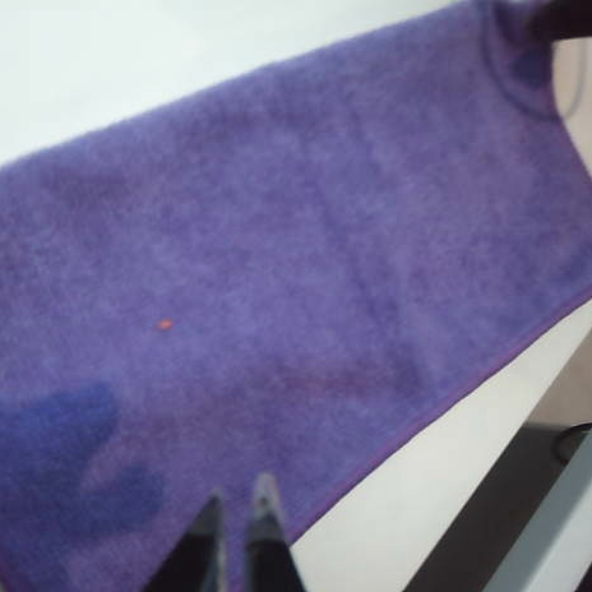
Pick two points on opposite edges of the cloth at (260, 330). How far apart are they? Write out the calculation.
True size ~ 15.4 cm
Endpoints: (171, 105), (329, 506)
Size in pixels = sqrt((329 - 171)**2 + (506 - 105)**2) = 431 px
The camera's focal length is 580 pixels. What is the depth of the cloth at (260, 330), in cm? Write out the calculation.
Distance from the camera = focal length * true size / size in pixels = 580 * 15.4 / 431 = 20.7 cm
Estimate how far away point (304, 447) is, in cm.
21.0
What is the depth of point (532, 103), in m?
0.296
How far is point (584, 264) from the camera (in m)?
0.311
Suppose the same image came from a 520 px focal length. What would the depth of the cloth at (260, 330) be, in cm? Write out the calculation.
Distance from the camera = focal length * true size / size in pixels = 520 * 15.4 / 431 = 18.6 cm
